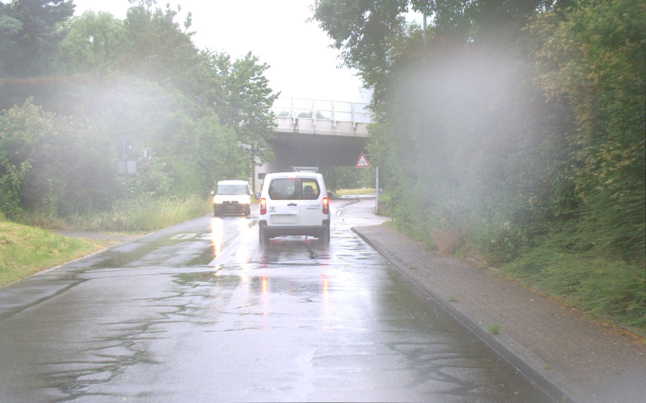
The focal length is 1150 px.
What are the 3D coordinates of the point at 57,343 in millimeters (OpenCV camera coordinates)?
(-2602, 1437, 11368)

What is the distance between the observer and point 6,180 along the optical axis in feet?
117

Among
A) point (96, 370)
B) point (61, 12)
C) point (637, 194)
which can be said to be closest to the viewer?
point (96, 370)

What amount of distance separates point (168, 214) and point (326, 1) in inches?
777

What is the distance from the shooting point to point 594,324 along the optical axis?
1116 cm

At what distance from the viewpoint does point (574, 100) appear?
14.9 metres

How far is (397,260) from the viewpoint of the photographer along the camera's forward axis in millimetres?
22551

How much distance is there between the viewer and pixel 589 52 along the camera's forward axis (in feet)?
41.9

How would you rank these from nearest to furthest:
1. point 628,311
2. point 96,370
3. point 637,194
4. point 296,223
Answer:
point 96,370 < point 628,311 < point 637,194 < point 296,223

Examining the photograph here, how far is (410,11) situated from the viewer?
78.6 ft

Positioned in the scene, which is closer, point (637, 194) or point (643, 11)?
point (643, 11)

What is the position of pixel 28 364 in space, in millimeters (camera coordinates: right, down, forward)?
(-2583, 1465, 10169)

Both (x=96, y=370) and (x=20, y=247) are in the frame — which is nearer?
(x=96, y=370)

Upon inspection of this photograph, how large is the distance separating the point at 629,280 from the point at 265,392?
440 centimetres

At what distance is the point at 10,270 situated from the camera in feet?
65.5

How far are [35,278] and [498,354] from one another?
1116 cm

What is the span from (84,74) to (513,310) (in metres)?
41.2

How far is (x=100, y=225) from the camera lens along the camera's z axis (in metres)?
36.7

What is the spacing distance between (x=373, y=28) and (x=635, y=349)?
1337 cm

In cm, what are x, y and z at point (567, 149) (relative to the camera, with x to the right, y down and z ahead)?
(332, -64, 1554)

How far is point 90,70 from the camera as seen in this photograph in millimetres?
48765

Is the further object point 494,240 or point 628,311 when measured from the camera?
point 494,240

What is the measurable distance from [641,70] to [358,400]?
16.6 feet
